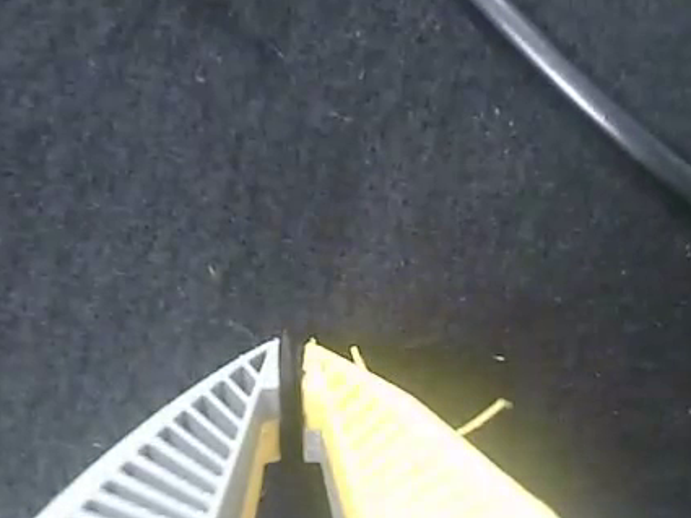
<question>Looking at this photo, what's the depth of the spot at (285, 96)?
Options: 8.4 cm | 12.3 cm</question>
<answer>12.3 cm</answer>
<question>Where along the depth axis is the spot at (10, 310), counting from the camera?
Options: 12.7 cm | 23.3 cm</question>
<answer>12.7 cm</answer>
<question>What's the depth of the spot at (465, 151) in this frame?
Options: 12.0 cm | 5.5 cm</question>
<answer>12.0 cm</answer>
